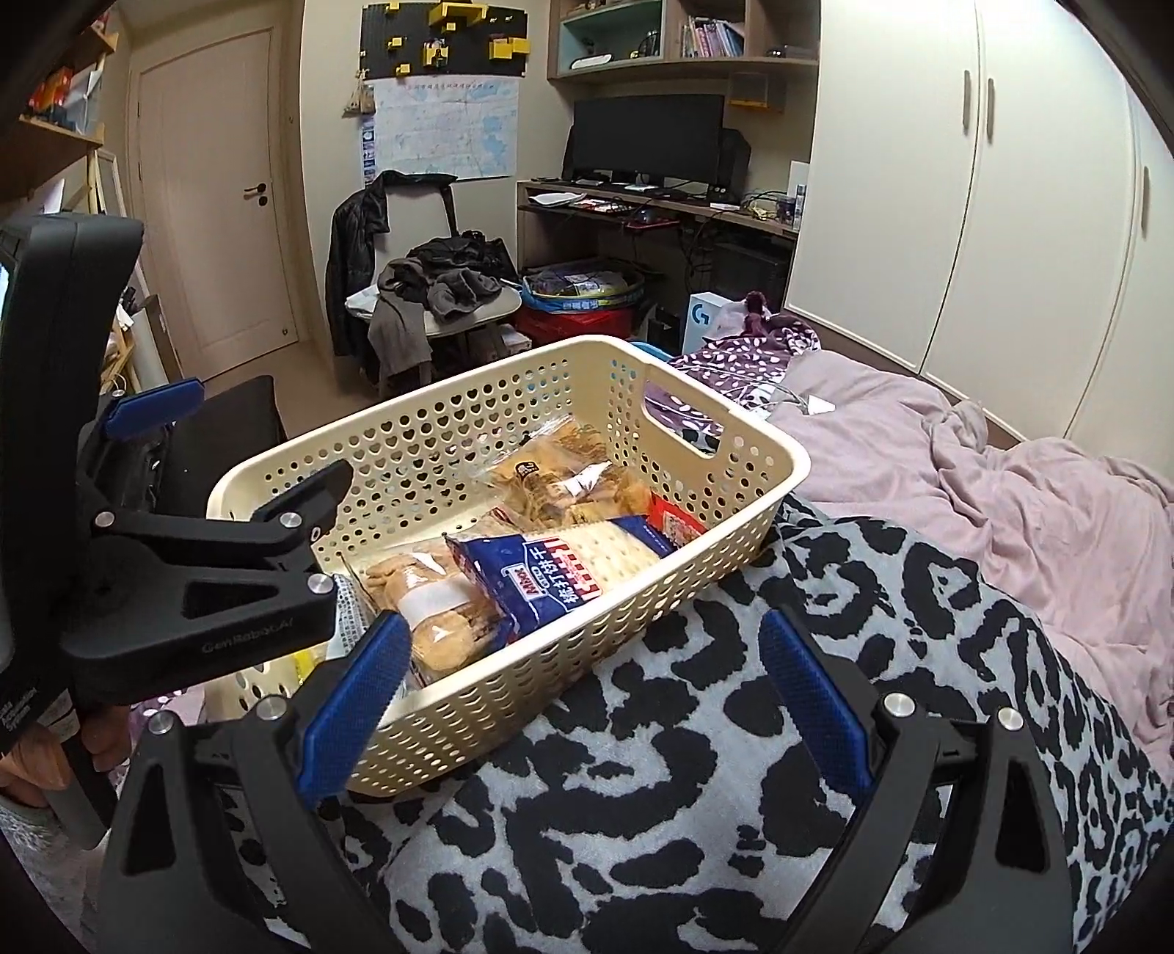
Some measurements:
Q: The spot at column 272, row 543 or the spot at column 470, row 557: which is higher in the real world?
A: spot at column 272, row 543
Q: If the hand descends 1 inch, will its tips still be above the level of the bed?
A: yes
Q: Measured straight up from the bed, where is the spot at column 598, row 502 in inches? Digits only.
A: 0.0
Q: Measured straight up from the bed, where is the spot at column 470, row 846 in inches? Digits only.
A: 0.0
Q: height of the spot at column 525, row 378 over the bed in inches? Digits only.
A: 1.1
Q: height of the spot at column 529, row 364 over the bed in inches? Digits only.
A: 1.4
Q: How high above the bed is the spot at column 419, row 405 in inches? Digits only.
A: 1.2
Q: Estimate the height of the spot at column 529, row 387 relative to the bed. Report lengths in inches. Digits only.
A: 0.7
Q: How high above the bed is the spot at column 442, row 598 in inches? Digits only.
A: 0.7
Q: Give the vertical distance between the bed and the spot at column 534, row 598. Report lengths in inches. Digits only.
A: 1.3
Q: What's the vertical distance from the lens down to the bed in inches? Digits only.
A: 7.0
